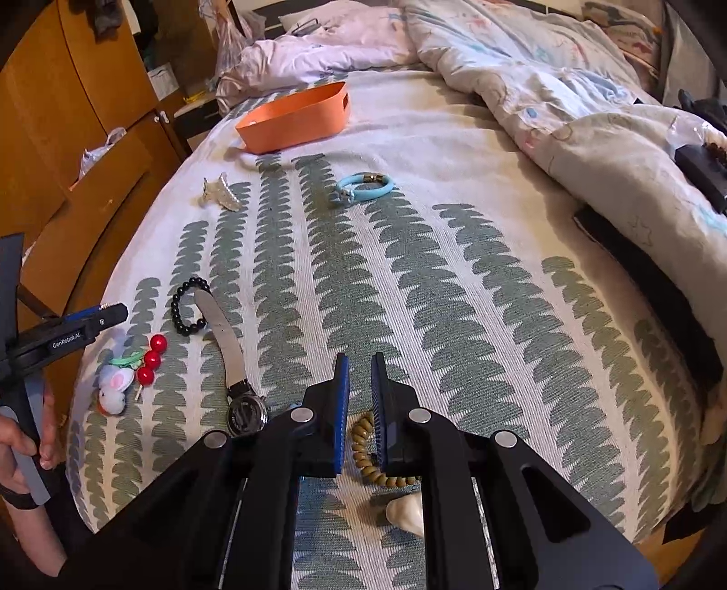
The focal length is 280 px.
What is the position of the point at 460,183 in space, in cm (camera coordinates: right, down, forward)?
(11.9, -12.6, 29.6)

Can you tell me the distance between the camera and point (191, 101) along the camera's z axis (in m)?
1.166

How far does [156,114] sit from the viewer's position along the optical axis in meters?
1.044

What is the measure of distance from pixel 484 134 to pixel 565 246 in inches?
8.89

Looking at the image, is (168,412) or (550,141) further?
(550,141)

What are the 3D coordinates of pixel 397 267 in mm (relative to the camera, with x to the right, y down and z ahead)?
(31, -19, 224)

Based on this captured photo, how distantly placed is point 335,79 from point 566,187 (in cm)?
72.1

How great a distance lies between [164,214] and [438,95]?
1.982 ft

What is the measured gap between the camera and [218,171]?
0.429 meters

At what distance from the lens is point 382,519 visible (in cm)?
13.5

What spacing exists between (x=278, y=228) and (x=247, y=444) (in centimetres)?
27.4

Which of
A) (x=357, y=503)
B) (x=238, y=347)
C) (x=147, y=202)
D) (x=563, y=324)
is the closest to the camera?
(x=357, y=503)

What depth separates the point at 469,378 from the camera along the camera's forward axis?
17.0cm

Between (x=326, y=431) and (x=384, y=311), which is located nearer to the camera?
(x=326, y=431)

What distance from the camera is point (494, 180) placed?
0.291m

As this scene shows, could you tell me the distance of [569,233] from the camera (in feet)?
0.792

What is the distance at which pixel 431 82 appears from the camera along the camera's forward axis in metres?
0.572
